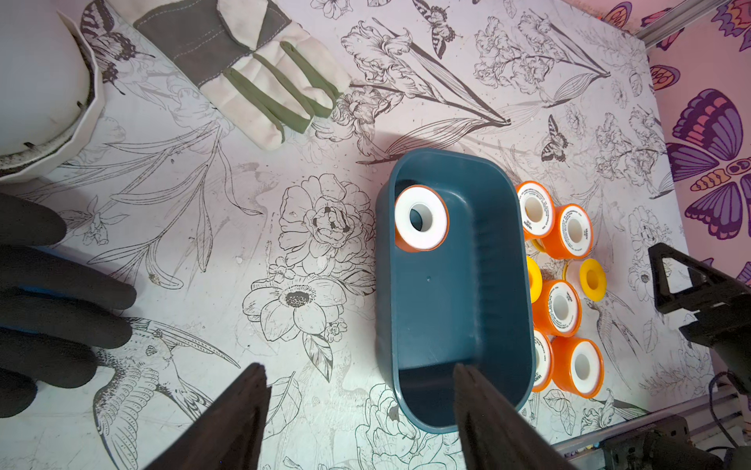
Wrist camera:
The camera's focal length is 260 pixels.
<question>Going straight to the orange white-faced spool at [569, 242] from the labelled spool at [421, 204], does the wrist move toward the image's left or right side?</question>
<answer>right</answer>
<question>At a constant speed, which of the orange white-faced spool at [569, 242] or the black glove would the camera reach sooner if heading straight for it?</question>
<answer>the black glove</answer>
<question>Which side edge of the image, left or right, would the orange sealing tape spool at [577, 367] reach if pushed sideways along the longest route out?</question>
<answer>left</answer>
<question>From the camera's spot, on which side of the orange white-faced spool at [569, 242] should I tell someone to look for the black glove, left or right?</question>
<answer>left</answer>
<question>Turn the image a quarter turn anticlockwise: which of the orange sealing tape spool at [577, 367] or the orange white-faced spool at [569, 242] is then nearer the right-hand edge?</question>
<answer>the orange sealing tape spool</answer>
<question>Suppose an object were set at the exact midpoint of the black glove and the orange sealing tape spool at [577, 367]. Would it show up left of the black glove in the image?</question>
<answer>no</answer>
